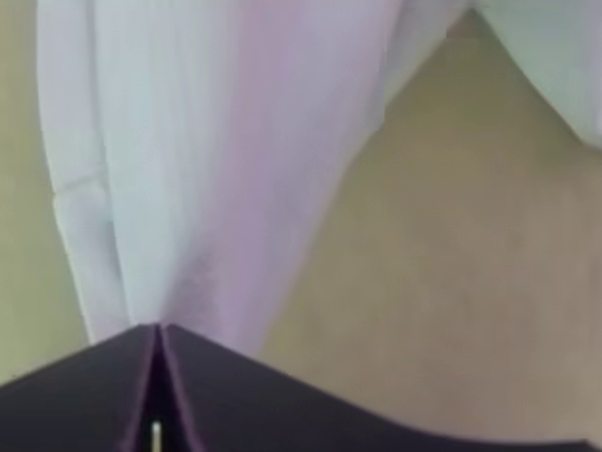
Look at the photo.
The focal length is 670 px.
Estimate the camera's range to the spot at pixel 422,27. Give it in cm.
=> 18.8 cm
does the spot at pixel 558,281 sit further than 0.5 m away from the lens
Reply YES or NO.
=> NO
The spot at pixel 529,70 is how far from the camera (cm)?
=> 20.3 cm
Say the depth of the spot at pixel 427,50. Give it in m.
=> 0.192 m
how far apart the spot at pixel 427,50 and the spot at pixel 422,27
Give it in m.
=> 0.008 m
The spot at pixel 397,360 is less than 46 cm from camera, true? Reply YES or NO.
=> YES
